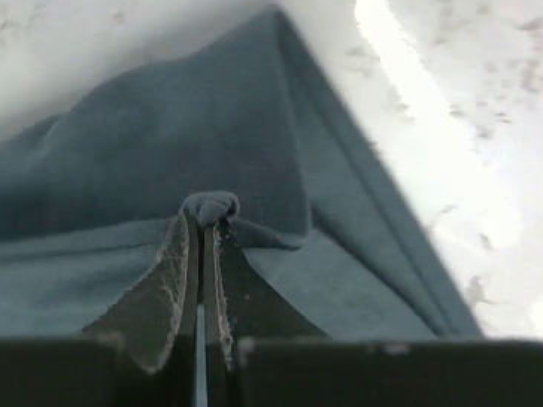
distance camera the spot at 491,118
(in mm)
202 mm.
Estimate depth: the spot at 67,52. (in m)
0.20 m.
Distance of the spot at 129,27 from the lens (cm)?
19 cm.
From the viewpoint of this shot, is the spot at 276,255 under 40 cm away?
Yes.
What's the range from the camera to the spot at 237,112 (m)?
0.20 m.
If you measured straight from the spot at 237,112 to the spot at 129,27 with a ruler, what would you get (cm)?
5 cm.
